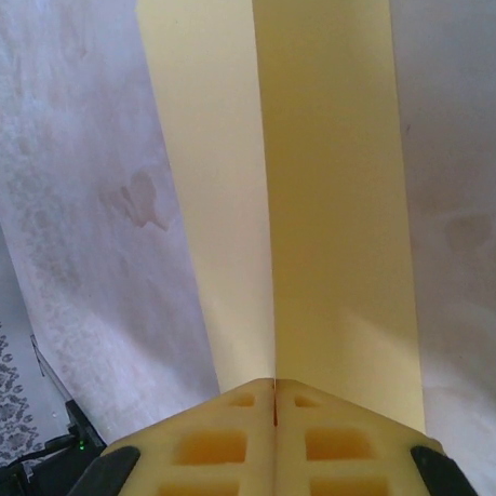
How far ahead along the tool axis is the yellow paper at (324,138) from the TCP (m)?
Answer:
~0.027 metres
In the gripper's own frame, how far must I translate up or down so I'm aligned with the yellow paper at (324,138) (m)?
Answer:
up by 0.052 metres
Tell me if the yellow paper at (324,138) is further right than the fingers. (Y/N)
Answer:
Y
